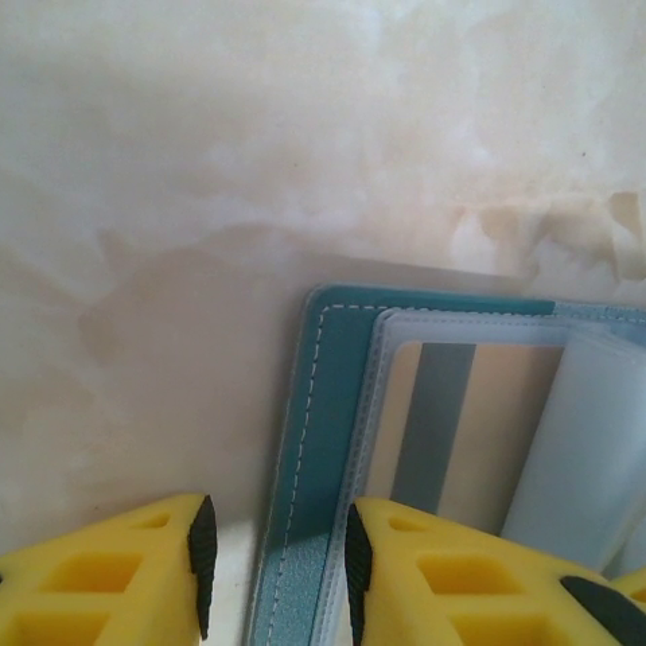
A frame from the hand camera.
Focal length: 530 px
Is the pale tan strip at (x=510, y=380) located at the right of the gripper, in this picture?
yes
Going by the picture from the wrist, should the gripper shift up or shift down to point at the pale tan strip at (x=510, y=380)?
The gripper should go up.
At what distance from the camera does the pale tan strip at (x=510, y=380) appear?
Estimated at 10.6 centimeters.
